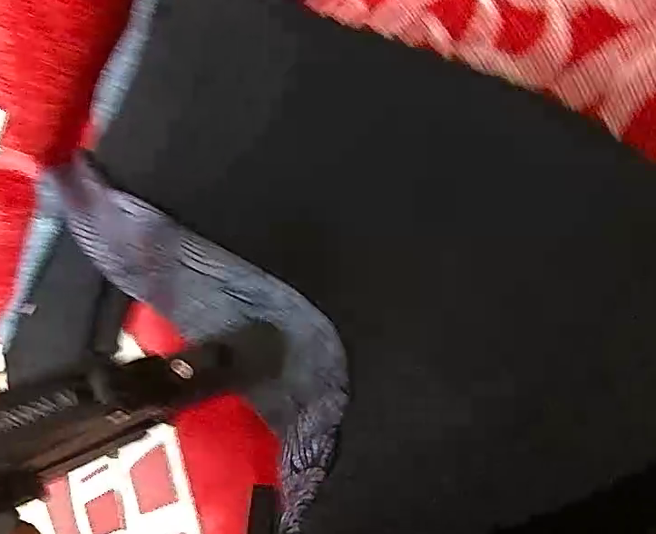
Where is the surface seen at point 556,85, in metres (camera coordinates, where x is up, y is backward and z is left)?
(0.056, -0.151, -0.068)

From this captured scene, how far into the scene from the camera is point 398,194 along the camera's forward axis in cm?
18.3

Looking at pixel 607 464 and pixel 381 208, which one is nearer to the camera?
pixel 607 464

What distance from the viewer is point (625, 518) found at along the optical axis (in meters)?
0.13

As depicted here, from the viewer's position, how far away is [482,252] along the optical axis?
0.16 meters

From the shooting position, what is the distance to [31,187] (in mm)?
518

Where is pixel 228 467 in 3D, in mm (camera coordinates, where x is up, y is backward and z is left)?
(-101, -267, 50)

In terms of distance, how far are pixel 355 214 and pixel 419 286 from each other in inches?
1.46

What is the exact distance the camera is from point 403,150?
18.4cm

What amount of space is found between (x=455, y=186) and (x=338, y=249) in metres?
0.05

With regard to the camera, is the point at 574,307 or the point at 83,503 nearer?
the point at 574,307

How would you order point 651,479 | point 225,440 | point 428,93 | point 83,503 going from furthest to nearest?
point 83,503 > point 225,440 > point 428,93 > point 651,479

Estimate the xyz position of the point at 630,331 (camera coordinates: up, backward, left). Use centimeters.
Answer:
(-1.4, -13.2, -8.0)

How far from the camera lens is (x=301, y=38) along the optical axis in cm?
22.5

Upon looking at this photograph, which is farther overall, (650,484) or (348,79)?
(348,79)

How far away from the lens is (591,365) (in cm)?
13.7

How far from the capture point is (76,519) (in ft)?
1.60

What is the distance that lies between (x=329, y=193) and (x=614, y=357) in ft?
0.37

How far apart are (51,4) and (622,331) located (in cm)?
40.0

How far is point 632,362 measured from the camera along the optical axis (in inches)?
5.13

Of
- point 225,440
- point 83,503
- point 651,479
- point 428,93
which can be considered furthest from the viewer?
point 83,503

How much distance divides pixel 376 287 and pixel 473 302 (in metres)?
0.04

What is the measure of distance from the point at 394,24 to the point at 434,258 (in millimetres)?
91
